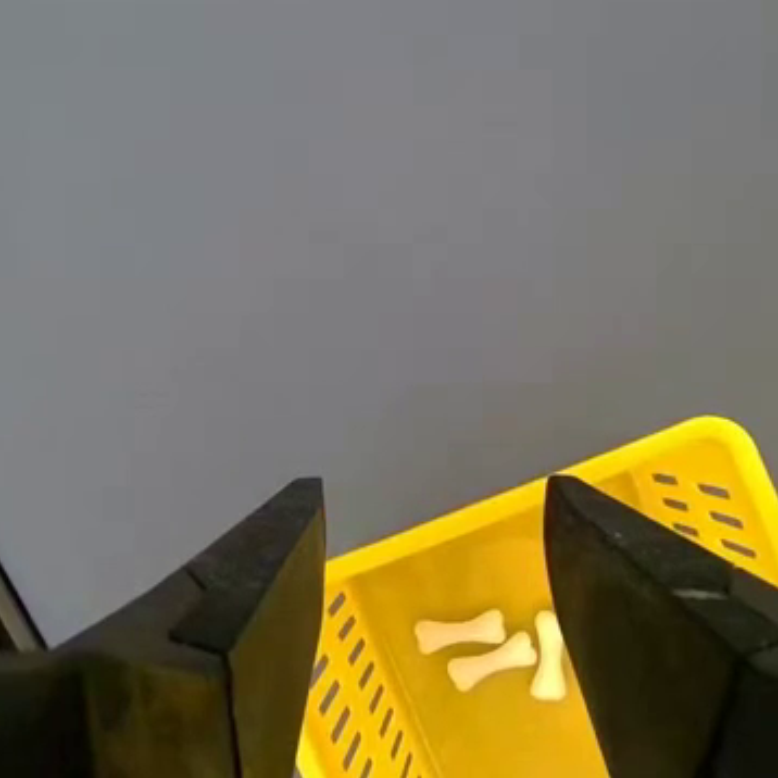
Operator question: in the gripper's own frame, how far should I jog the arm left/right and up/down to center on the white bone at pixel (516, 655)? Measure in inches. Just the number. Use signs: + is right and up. (1.1, -3.3)
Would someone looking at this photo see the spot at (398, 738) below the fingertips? yes
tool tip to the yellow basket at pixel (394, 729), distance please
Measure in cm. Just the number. 11.6
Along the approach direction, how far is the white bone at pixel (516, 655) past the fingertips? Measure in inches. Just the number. 2.6
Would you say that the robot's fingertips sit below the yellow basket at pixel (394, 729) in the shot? no
